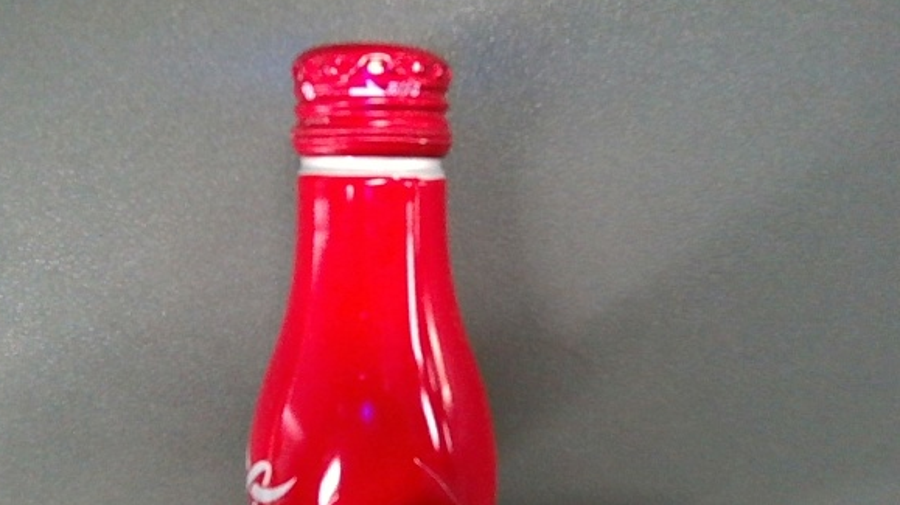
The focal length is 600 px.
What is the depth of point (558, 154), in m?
0.133
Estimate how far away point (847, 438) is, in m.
0.151
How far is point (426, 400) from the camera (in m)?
0.109
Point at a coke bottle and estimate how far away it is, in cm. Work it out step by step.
Pixel: (373, 449)
Endpoints: (266, 375), (479, 375)
Apparent size = 479 - 266 = 213 px
True size: about 4.1 cm
Depth = focal length * true size / apparent size = 600 * 4.1 / 213 = 11.5 cm
